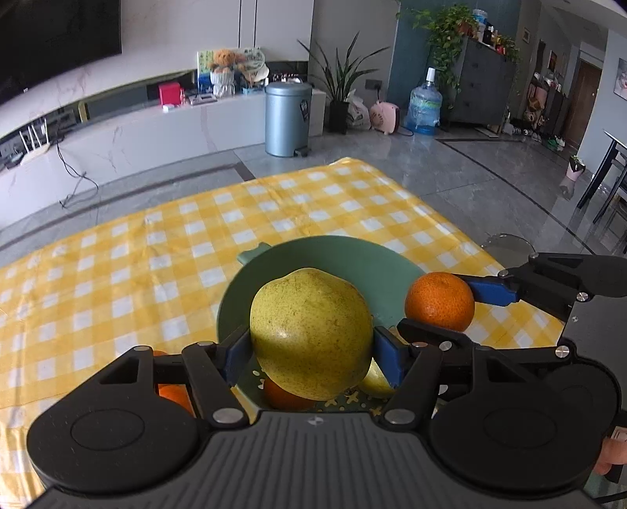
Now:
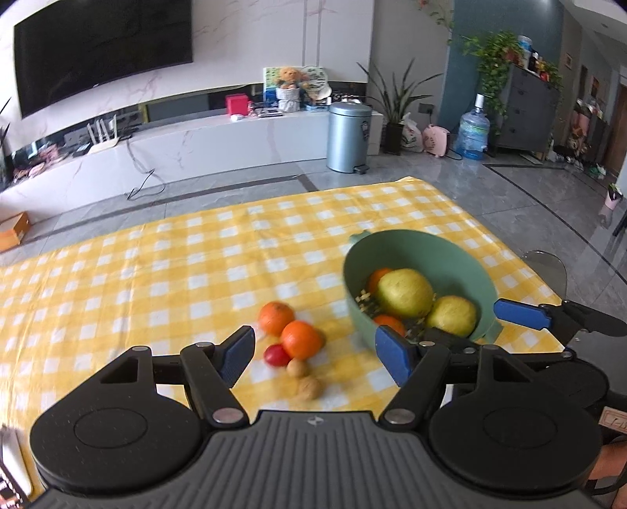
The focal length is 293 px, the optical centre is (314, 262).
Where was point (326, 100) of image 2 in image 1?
[264, 81]
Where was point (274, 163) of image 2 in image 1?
[210, 153]
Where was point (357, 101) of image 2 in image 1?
[298, 80]
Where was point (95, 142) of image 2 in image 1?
[28, 150]
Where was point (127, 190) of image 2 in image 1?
[62, 197]
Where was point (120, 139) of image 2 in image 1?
[51, 144]
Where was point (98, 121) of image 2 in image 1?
[30, 128]
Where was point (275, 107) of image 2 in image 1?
[210, 92]
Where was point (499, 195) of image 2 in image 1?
[454, 171]
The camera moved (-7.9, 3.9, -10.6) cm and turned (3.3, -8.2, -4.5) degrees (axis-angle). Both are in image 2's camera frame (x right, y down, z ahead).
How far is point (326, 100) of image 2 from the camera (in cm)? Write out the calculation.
Match in image 1: (264, 81)
Lens distortion: too large to triangulate
Estimated depth ≈ 173.1 cm
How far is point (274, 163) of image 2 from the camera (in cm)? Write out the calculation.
Match in image 1: (210, 153)
Lens distortion: too large to triangulate
Estimated depth ≈ 175.7 cm
